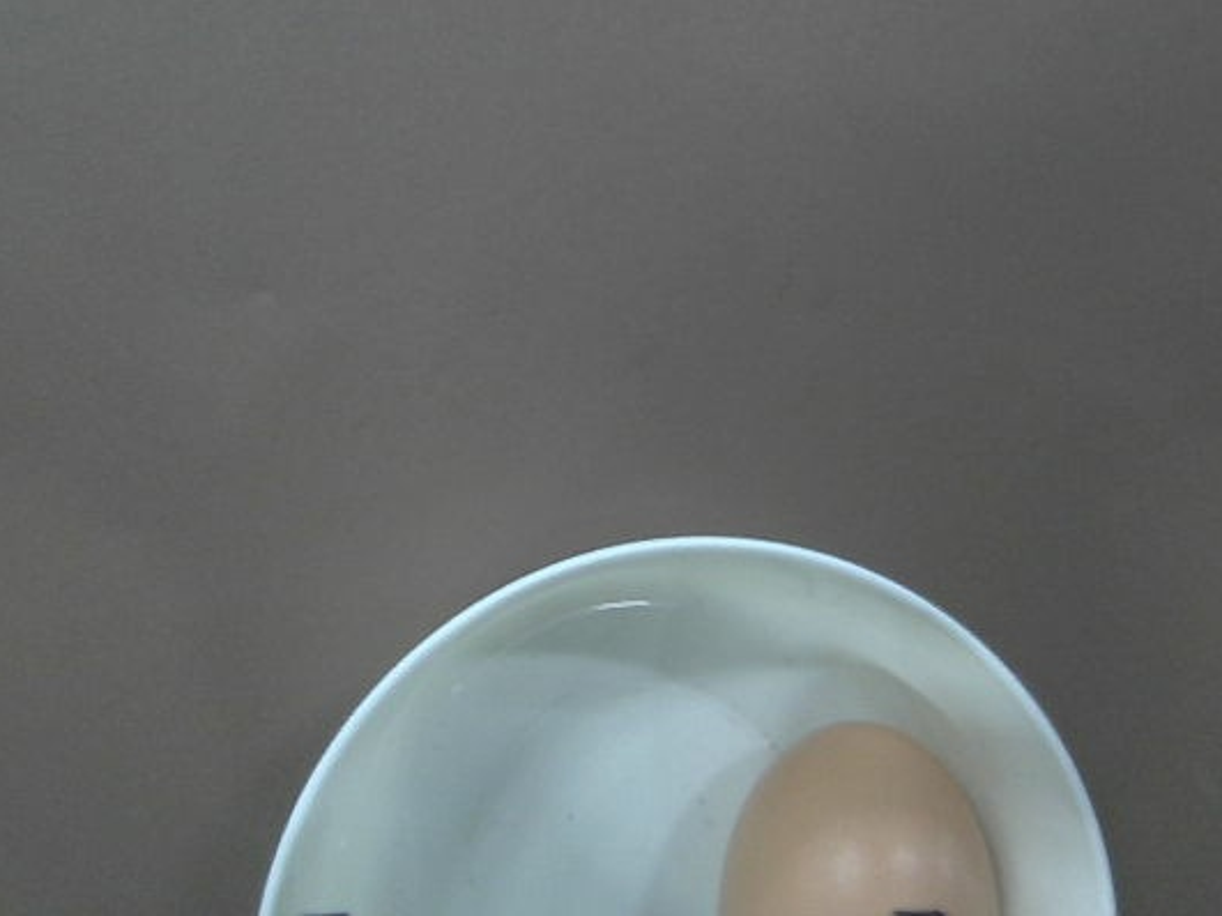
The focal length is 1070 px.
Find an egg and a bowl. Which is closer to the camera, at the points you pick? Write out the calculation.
Egg: at (861, 829), depth: about 15.8 cm
Bowl: at (546, 733), depth: about 18.2 cm
Compare the depths: 15.8 < 18.2
Answer: egg
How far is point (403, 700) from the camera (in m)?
0.169
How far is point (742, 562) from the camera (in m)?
0.165
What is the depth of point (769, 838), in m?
0.165
